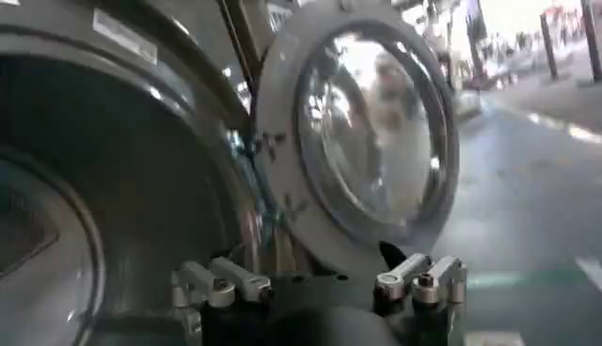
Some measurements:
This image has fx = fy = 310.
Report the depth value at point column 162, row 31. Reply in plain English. From where the picture was taken, point column 162, row 31 is about 36.4 cm away.
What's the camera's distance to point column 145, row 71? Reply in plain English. The camera is separated from point column 145, row 71 by 35.2 cm.
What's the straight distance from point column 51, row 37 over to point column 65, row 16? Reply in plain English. The Euclidean distance from point column 51, row 37 to point column 65, row 16 measures 2.5 cm.
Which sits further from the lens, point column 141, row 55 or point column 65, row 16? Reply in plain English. Of point column 65, row 16 and point column 141, row 55, the camera is farther from point column 141, row 55.
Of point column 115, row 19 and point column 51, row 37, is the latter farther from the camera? No
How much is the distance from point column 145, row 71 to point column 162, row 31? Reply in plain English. The straight-line distance between point column 145, row 71 and point column 162, row 31 is 5.5 cm.
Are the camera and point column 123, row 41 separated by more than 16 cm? Yes
